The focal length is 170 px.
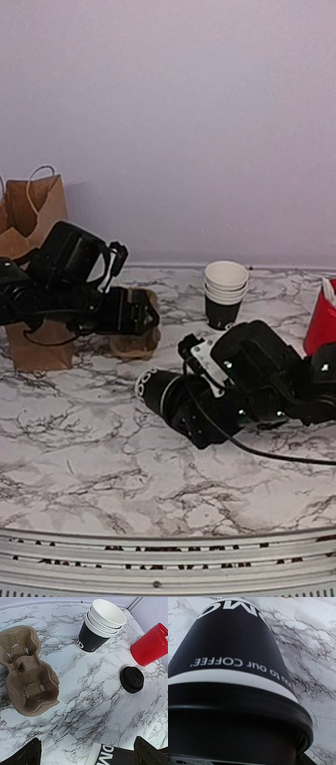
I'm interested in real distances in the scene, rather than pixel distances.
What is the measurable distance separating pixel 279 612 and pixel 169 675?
0.740ft

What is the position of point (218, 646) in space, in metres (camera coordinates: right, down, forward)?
(-0.014, -0.014, 0.068)

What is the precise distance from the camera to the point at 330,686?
0.725 ft

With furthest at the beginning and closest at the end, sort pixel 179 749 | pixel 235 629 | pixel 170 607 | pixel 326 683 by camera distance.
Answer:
pixel 170 607
pixel 326 683
pixel 235 629
pixel 179 749

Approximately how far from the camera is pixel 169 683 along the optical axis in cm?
5.7

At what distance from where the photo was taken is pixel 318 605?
0.252 metres

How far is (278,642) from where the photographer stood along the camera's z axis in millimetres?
234

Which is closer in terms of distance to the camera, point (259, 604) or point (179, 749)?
point (179, 749)

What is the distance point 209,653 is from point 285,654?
0.178 m

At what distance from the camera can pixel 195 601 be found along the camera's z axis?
0.250 metres

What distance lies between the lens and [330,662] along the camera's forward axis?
0.229 metres

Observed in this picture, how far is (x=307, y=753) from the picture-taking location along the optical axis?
0.657ft

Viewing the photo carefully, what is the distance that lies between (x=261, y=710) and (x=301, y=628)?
0.219 meters

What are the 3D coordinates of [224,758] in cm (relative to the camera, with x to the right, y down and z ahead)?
(-0.8, 2.4, 4.8)

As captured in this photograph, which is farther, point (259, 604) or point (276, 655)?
point (259, 604)

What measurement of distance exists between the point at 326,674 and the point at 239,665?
197mm

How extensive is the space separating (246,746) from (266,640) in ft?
0.180

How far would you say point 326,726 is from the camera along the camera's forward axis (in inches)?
8.21

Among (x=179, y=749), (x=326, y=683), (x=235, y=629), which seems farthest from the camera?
(x=326, y=683)

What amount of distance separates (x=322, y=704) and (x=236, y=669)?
0.189m

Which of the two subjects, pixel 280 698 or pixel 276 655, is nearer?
pixel 280 698

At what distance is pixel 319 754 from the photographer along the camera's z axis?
20.0 centimetres

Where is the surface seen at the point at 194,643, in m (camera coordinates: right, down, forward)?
(-0.026, -0.017, 0.073)
